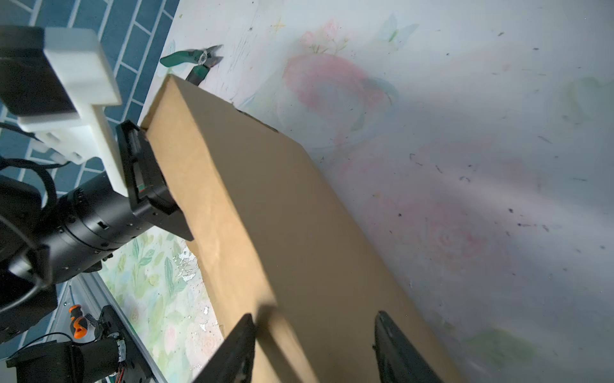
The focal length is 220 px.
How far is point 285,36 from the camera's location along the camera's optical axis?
0.348m

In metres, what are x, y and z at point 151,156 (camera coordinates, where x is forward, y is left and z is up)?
(0.166, 0.124, 0.032)

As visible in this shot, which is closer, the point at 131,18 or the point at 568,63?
the point at 568,63

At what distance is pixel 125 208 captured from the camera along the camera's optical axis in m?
0.172

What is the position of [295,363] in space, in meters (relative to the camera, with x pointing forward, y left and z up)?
(0.083, 0.006, -0.058)

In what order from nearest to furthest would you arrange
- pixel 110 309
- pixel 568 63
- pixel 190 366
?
pixel 568 63
pixel 190 366
pixel 110 309

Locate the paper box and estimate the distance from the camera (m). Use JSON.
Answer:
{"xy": [265, 215], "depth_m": 0.119}

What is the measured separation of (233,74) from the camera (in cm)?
39.0

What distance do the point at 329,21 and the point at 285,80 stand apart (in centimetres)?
9.8

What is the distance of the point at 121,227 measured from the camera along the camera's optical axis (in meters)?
0.177

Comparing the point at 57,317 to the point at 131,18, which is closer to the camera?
the point at 131,18

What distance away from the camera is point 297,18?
0.341m

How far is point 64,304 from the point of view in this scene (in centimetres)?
56.1

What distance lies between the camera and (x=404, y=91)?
257mm

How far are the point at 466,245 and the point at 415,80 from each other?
0.179 meters

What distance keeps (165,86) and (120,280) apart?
517 millimetres

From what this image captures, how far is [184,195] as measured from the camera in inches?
4.80

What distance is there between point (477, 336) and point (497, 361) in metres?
0.022
